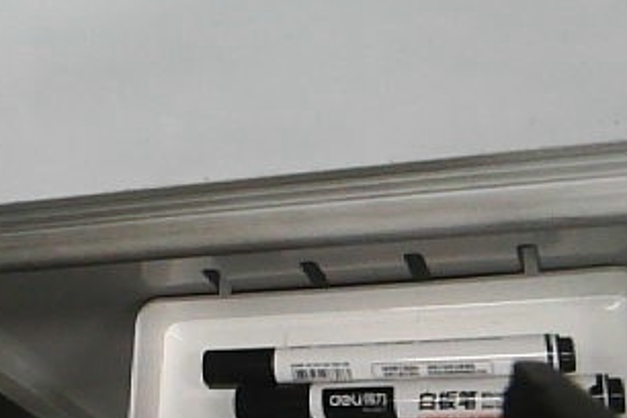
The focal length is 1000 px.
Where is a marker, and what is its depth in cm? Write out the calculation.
Location: (416, 357)
Opposite edges: (203, 369), (573, 353)
Apparent size = √((573 - 203)² + (369 - 353)²) = 370 px
Real size ≈ 14.6 cm
Depth = focal length × real size / apparent size = 1000 × 14.6 / 370 = 39.5 cm
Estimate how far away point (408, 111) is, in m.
0.242
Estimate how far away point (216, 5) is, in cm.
24.7
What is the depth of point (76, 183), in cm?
27.5
